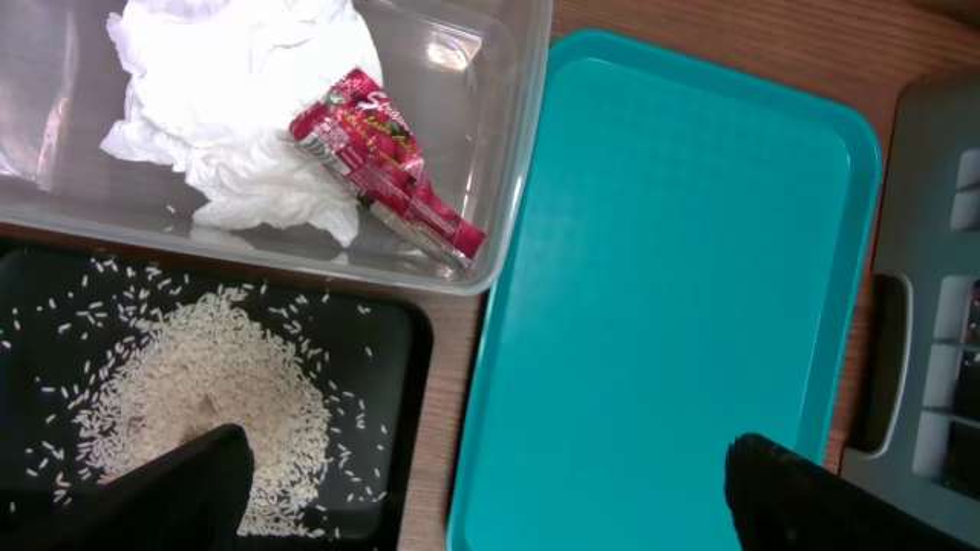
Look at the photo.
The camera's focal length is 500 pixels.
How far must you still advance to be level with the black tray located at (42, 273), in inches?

I'd say 7.7 in.

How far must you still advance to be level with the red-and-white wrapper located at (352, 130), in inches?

I'd say 9.1 in.

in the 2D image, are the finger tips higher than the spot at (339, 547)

Yes.

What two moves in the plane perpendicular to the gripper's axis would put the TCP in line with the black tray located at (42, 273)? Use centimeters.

It's 27.0 cm left and 5.6 cm down.

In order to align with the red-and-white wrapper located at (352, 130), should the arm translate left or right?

Left!

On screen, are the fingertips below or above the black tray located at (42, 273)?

In the shot, the fingertips are below the black tray located at (42, 273).

